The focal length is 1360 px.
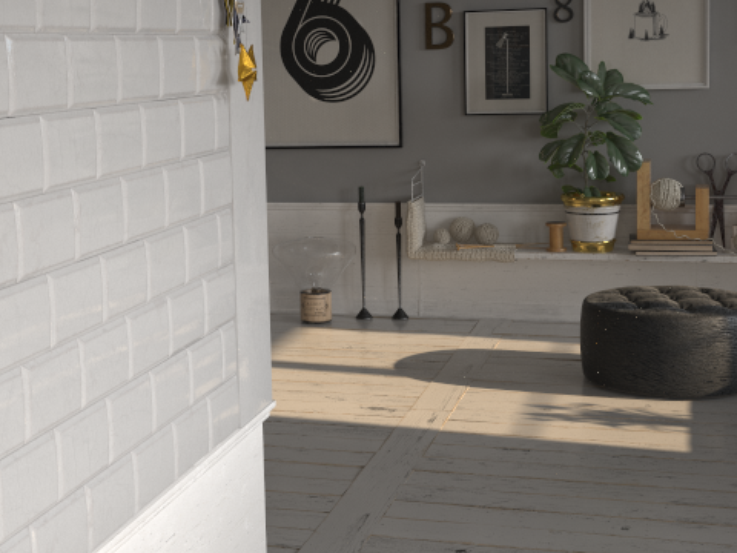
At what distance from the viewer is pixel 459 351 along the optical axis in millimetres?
6372

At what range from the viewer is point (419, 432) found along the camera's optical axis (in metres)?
5.04

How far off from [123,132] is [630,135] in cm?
445

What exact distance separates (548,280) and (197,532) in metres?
4.49

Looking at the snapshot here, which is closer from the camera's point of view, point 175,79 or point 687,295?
point 175,79

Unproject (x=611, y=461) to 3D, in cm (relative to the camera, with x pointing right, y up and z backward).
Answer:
(81, -61, -470)

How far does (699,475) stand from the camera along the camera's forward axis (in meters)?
4.54

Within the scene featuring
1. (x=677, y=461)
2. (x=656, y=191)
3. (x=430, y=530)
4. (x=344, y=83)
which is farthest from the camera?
(x=344, y=83)

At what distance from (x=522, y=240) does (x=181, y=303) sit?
462 centimetres

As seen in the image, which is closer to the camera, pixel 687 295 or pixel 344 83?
pixel 687 295

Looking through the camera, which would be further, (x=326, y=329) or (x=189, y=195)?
(x=326, y=329)

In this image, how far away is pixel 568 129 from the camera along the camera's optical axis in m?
6.89

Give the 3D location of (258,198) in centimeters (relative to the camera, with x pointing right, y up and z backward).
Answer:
(-24, 17, -302)

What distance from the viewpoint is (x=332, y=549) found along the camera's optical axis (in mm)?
3887

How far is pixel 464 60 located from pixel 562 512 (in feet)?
10.7

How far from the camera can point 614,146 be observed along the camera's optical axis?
6557 millimetres

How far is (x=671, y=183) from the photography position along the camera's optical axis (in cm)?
658

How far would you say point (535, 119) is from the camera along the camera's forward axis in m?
6.92

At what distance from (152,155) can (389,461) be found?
249cm

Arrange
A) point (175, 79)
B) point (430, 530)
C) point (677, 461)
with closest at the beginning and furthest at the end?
point (175, 79)
point (430, 530)
point (677, 461)

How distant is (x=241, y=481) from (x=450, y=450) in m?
1.90

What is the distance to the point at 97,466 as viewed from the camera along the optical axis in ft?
7.25

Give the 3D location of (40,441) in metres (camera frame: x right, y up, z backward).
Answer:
(-0.49, -0.25, -2.02)
